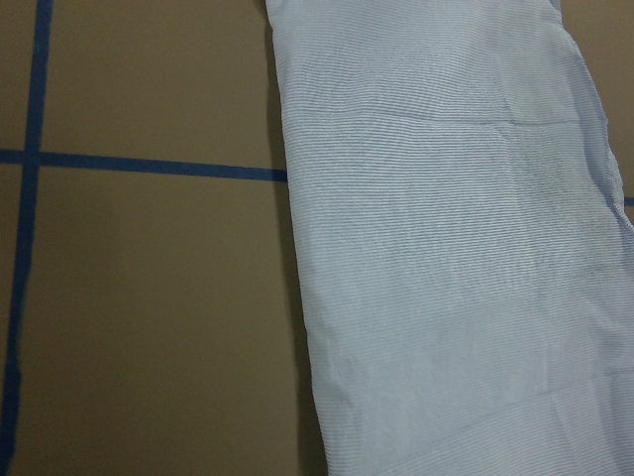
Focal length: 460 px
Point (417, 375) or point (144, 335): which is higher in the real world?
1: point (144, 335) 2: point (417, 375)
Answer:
2
